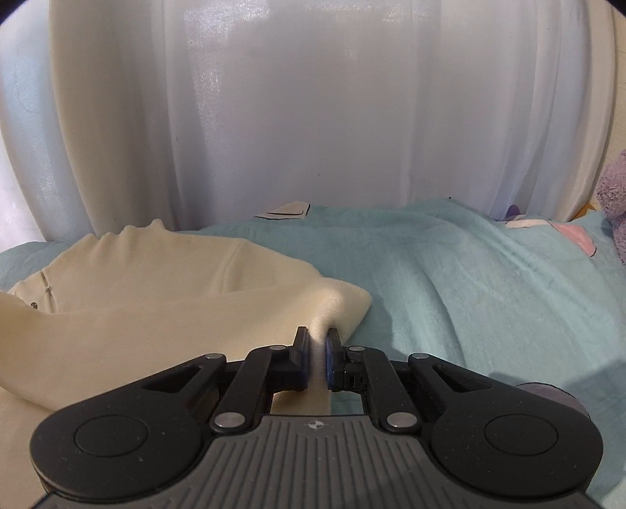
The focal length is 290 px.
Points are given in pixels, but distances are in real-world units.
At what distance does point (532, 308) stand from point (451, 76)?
307mm

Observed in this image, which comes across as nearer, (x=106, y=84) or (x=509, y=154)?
(x=106, y=84)

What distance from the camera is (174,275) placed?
23.4cm

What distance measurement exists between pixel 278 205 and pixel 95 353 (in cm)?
32.0

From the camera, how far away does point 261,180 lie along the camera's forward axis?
39.3 cm

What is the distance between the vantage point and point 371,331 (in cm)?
19.0

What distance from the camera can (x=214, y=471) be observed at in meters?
0.040

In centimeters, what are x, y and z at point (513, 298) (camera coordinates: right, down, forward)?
(16.2, 2.5, 19.7)

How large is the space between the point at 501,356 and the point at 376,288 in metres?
0.108

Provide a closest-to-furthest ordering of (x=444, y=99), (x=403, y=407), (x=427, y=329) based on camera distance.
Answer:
(x=403, y=407) → (x=427, y=329) → (x=444, y=99)

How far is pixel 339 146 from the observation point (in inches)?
14.58

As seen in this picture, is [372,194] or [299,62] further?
[372,194]

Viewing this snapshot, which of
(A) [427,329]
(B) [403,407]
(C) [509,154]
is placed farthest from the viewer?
(C) [509,154]

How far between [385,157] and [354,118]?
7.4 cm

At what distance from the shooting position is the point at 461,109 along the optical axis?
12.86 inches

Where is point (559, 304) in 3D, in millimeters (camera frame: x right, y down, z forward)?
(209, 32, 182)

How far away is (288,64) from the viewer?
28.8 centimetres

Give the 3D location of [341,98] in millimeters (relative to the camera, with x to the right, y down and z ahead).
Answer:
(33, -214, 324)

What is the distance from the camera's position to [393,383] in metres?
0.072

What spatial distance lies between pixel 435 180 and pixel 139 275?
0.412 meters

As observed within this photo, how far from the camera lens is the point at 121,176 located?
0.314 m

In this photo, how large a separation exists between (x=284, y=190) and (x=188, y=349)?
295 millimetres

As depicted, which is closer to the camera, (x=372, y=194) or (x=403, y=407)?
(x=403, y=407)
